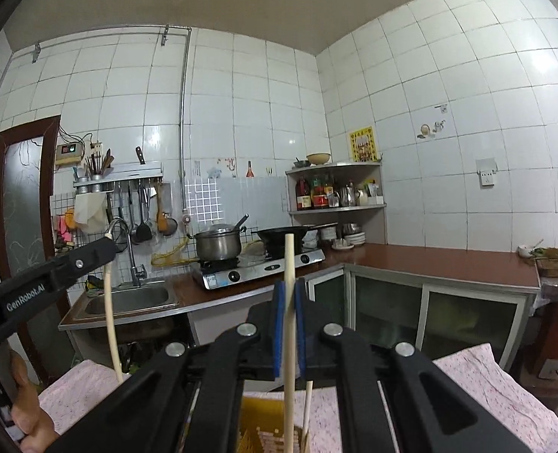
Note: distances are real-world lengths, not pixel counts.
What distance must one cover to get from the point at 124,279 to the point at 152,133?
94.9cm

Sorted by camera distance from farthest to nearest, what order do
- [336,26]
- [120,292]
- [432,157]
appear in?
[336,26]
[432,157]
[120,292]

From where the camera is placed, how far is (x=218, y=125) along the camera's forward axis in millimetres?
1526

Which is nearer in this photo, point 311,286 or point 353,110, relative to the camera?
point 311,286

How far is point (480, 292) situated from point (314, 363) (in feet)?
3.375

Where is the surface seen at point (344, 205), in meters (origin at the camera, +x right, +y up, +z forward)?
(0.484, 0.160, 1.684)

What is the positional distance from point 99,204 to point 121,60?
1.107 meters

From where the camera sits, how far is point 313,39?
1.723 m

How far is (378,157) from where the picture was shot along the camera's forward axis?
5.489 feet

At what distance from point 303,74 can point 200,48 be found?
40.84 inches

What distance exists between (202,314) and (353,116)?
1.877 metres

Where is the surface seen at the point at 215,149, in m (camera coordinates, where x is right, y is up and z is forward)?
(-0.445, 0.538, 1.523)

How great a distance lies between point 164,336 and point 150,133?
48.07 inches

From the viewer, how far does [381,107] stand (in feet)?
5.070

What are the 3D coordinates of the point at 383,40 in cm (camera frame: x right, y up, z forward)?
(85.2, 156.1, 133.0)

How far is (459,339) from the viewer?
2.493 feet

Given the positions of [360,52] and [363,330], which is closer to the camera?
[363,330]

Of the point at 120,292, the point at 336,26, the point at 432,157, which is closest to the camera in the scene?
the point at 120,292

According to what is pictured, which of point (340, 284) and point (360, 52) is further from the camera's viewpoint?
point (360, 52)

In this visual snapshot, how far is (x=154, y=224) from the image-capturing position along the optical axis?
1.273 metres

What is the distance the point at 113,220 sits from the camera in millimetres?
962

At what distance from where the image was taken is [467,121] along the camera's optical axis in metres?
0.998

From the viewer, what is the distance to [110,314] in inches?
5.02
